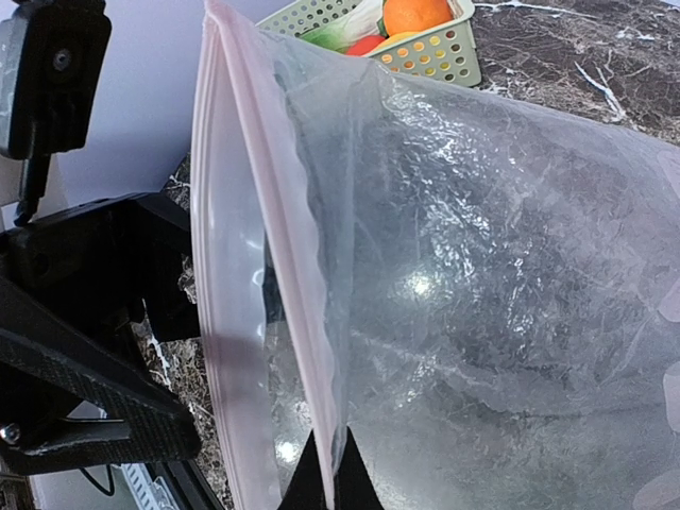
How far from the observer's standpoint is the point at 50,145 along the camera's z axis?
9.7 centimetres

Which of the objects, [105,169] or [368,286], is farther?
[105,169]

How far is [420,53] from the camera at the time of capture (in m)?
0.272

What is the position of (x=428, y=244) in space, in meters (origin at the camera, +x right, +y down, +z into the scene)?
(0.077, -0.009, 0.278)

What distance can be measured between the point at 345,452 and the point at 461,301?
0.195m

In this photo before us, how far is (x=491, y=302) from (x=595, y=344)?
0.080 m

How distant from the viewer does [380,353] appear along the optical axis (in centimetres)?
26.3

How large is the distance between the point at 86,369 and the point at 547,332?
9.56 inches

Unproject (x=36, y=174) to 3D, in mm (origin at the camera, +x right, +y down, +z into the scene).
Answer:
(-108, -30, 102)

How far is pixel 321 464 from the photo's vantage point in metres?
0.070

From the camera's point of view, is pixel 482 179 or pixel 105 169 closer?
pixel 482 179

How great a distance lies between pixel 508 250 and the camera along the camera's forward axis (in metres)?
0.241

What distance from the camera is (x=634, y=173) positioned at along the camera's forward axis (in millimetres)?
203

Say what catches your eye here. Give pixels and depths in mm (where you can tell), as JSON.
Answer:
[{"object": "red chili", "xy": [364, 45]}, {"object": "basket", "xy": [441, 55], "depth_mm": 274}, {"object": "orange fruit", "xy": [417, 13], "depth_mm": 296}]

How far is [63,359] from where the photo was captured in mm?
61

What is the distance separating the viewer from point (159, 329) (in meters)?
0.145

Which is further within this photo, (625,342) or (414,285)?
(414,285)

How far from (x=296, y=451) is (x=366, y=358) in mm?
98
